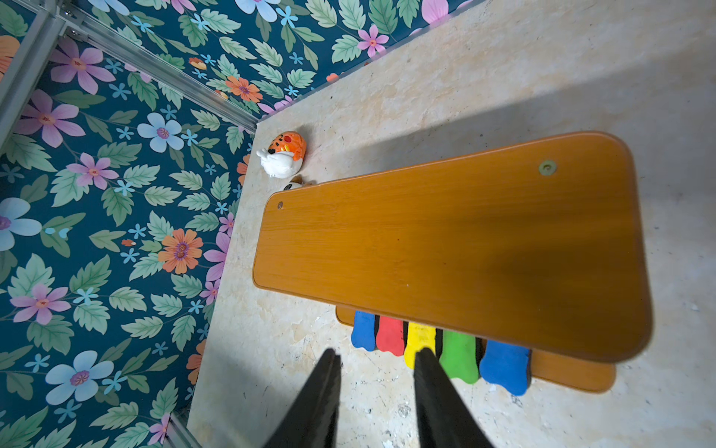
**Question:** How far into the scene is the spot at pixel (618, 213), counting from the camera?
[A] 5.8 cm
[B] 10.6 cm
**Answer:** [B] 10.6 cm

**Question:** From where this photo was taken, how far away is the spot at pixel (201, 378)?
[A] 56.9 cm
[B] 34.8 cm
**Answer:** [A] 56.9 cm

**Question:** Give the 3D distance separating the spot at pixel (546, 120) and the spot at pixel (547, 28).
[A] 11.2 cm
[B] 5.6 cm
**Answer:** [A] 11.2 cm

